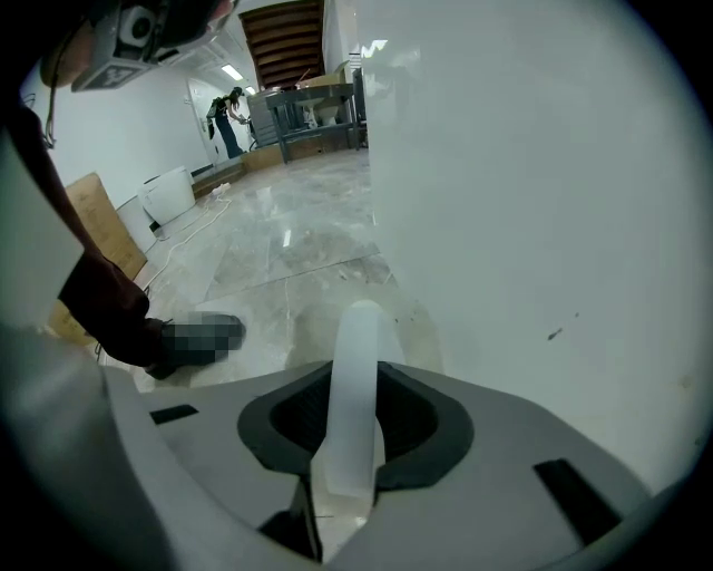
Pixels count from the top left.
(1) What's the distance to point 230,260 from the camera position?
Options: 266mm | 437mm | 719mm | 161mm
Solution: 437mm
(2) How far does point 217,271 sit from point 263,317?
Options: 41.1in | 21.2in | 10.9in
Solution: 10.9in
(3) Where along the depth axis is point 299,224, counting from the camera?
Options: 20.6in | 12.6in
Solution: 20.6in
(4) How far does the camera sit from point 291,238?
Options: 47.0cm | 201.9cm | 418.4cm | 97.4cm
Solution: 47.0cm
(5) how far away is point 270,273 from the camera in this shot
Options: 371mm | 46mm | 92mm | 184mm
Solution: 371mm
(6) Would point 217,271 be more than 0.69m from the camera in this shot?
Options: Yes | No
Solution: No
